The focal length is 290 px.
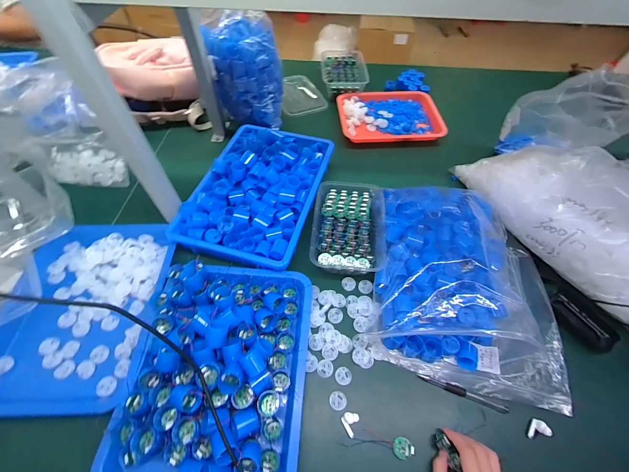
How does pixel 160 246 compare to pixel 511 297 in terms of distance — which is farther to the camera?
pixel 160 246

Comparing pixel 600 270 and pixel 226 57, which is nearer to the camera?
pixel 600 270

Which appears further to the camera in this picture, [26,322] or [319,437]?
[26,322]

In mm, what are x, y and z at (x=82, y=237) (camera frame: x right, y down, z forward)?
(-487, 4, 608)

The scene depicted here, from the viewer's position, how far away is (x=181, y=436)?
382mm

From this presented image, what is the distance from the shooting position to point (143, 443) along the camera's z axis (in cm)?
37.7

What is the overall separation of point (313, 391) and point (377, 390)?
10.2 centimetres

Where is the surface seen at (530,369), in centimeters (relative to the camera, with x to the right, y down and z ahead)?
(33.1, 20.5, 44.4)

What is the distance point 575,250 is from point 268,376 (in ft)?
1.784

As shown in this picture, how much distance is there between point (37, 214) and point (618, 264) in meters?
1.086

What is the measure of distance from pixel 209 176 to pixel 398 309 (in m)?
0.469

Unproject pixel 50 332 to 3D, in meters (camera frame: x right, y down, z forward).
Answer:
(-0.453, 0.167, 0.497)

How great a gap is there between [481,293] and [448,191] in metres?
0.249

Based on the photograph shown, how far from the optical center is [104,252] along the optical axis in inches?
22.14

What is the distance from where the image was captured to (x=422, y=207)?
569 mm

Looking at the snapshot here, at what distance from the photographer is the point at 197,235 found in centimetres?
54.8

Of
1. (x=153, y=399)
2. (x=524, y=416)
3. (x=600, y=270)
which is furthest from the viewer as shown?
(x=600, y=270)

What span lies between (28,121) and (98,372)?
2.205ft

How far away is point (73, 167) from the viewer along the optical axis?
71.0 centimetres

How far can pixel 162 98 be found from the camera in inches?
32.23

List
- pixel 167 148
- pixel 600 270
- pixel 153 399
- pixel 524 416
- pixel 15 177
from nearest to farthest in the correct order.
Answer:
pixel 153 399
pixel 524 416
pixel 600 270
pixel 15 177
pixel 167 148

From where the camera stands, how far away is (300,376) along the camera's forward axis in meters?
0.434

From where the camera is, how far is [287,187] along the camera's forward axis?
0.590m
